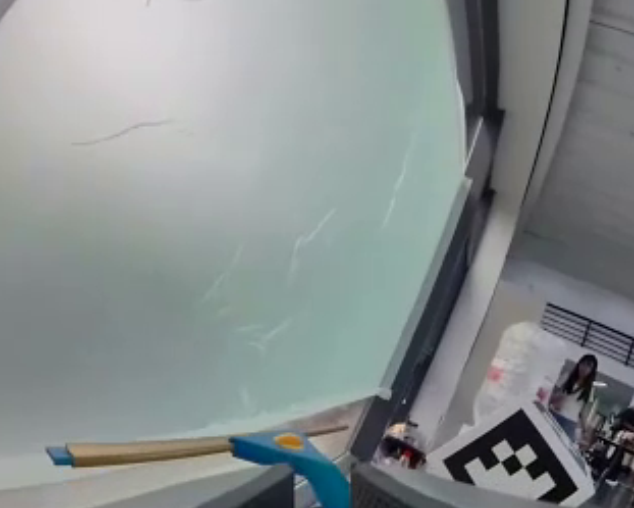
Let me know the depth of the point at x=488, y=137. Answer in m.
1.68 m
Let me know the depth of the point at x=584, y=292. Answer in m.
3.21 m
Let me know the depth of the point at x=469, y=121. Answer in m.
1.72 m
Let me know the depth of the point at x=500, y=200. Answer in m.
2.46 m
